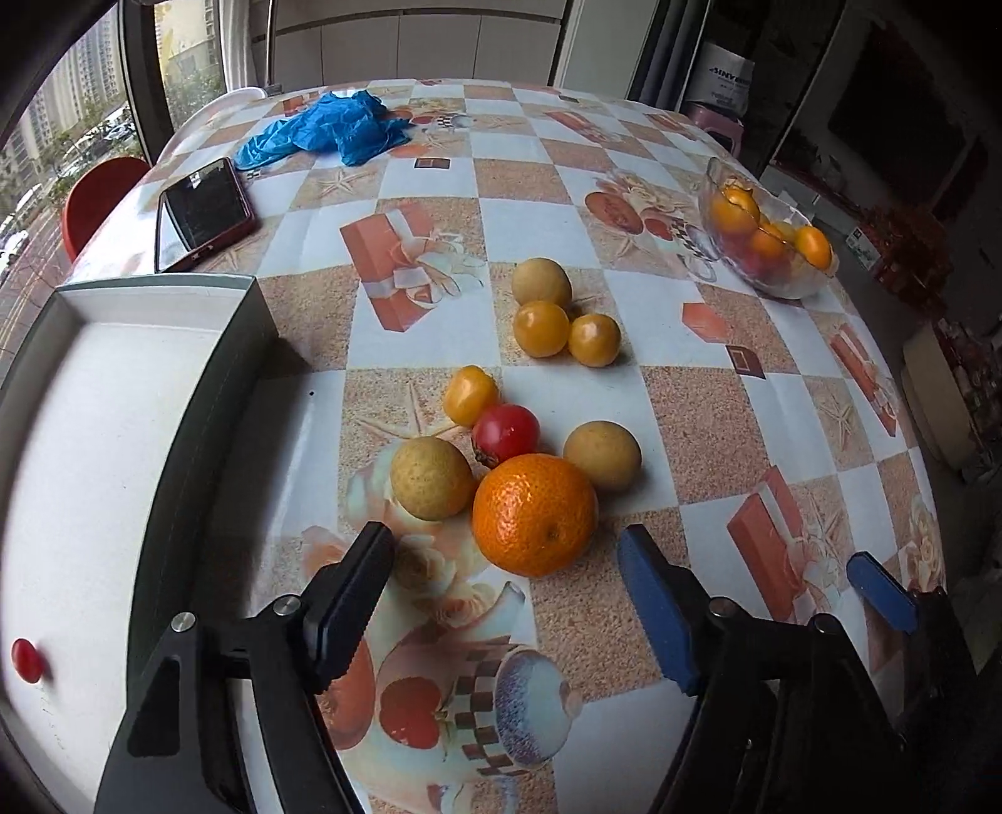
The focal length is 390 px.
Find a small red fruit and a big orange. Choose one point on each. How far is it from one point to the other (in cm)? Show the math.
Small red fruit: pixel (506, 431), depth ≈ 12.2 cm
Big orange: pixel (533, 507), depth ≈ 10.1 cm
Difference in the image plane ≈ 2.1 cm
Depth difference = 12.2 - 10.1 = 2.1 cm
Distance = √(difference in the image plane² + depth difference²) = √(2.1² + 2.1²) = 3.0 cm
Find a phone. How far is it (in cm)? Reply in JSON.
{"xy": [213, 221], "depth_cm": 17.1}
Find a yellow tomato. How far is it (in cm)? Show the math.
Position in the image: (471, 391)
Edge pixels: (446, 415), (489, 375)
Span in the image = √((489 - 446)² + (415 - 375)²) = 59 px
Physical span ≈ 2.0 cm
Distance = focal length × physical span / span in the image = 390 × 2.0 / 59 = 13.2 cm
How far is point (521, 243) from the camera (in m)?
0.20
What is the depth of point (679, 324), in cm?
18.7
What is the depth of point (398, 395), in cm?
14.4
